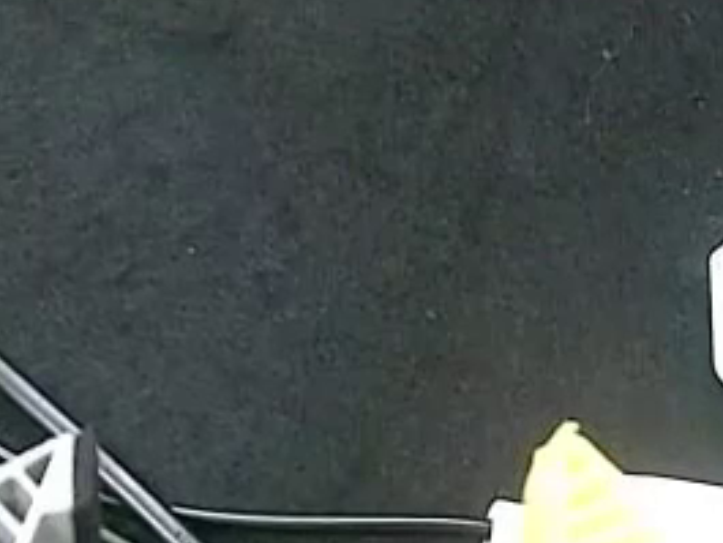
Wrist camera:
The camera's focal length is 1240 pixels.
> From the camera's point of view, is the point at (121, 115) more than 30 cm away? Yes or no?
no
